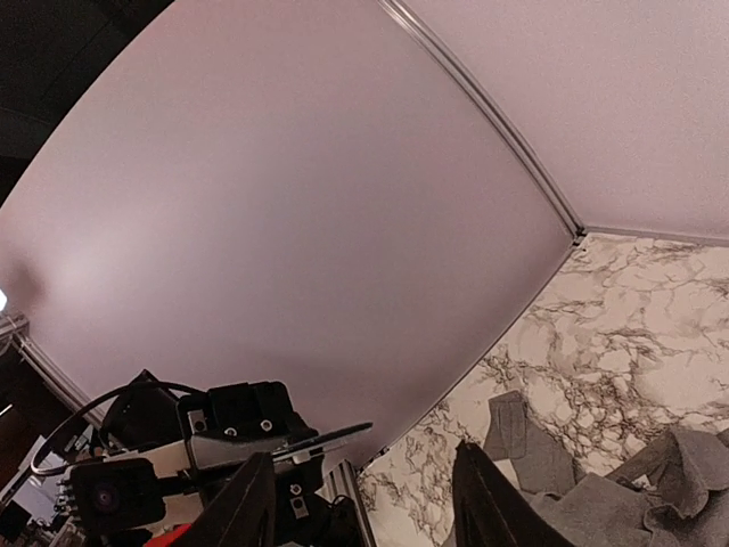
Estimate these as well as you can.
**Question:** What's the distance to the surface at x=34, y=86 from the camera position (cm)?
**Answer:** Approximately 219.9 cm.

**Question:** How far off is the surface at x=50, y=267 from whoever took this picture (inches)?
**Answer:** The depth is 24.3 in.

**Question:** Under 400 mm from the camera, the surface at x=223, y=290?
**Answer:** Nope

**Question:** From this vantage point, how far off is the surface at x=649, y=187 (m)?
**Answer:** Looks like 0.520 m.

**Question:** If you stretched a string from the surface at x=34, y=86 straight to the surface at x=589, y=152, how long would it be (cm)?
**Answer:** approx 365.3 cm

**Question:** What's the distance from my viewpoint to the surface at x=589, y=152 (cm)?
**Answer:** It's about 59.5 cm away.

